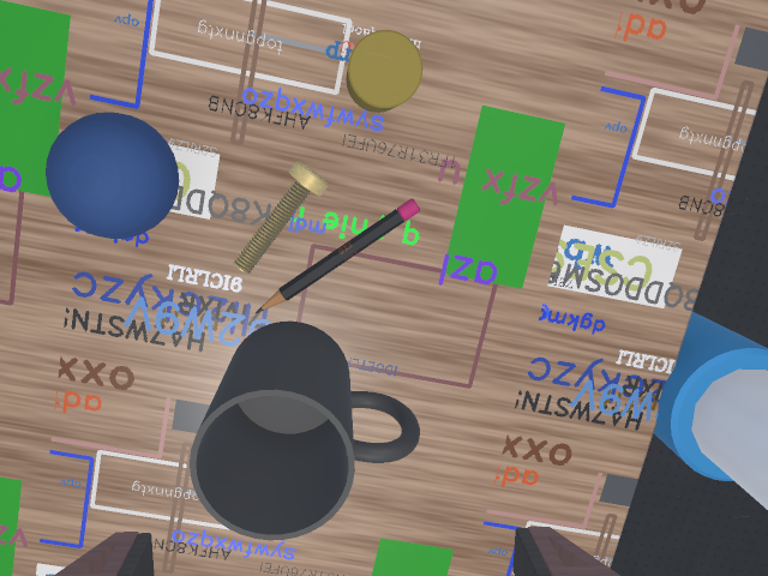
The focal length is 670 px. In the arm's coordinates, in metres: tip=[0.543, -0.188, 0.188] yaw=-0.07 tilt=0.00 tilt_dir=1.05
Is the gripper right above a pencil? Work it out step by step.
Pencil: at (343, 253)
Where the gripper would land: (335, 263)
Gap right in the picture ≈ 0.005 m
Gap up in the picture ≈ 0.006 m
Picture right, in the arm's axes = (cos(yaw), sin(yaw)) = (cos(-0.07), sin(-0.07)) = (0.998, -0.070)
Picture up, in the arm's axes = (-sin(yaw), cos(yaw)) = (0.070, 0.998)
Move = gap right × picture right + gap up × picture up = 0.005 × (0.998, -0.070) + 0.006 × (0.070, 0.998) = (0.005, 0.006) m
Target = tip + move = (0.543, -0.188) + (0.005, 0.006) = (0.548, -0.182) m
Distance to move = √(0.005² + 0.006²) = 0.008 m
Lined up (within 0.02 m)? 0.008 < 0.02, so yes
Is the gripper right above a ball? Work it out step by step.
Ball: at (112, 175)
Where the gripper would land: (335, 263)
Gap right in the picture ≈ -0.108 m
Gap up in the picture ≈ 0.055 m
Picture right, in the arm's axes = (cos(yaw), sin(yaw)) = (cos(-0.07), sin(-0.07)) = (0.998, -0.070)
Picture up, in the arm's axes = (-sin(yaw), cos(yaw)) = (0.070, 0.998)
Move = gap right × picture right + gap up × picture up = -0.108 × (0.998, -0.070) + 0.055 × (0.070, 0.998) = (-0.104, 0.062) m
Target = tip + move = (0.543, -0.188) + (-0.104, 0.062) = (0.439, -0.126) m
Distance to move = √((-0.104)² + 0.062²) = 0.121 m
Lined up (within 0.02 m)? 0.121 ≥ 0.02, so no
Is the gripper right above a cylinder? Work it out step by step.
Cylinder: at (383, 71)
Where the gripper would land: (335, 263)
Gap right in the picture ≈ 0.024 m
Gap up in the picture ≈ 0.104 m
Picture right, in the arm's axes = (cos(yaw), sin(yaw)) = (cos(-0.07), sin(-0.07)) = (0.998, -0.070)
Picture up, in the arm's axes = (-sin(yaw), cos(yaw)) = (0.070, 0.998)
Move = gap right × picture right + gap up × picture up = 0.024 × (0.998, -0.070) + 0.104 × (0.070, 0.998) = (0.031, 0.102) m
Target = tip + move = (0.543, -0.188) + (0.031, 0.102) = (0.574, -0.086) m
Distance to move = √(0.031² + 0.102²) = 0.107 m
Lined up (within 0.02 m)? 0.107 ≥ 0.02, so no
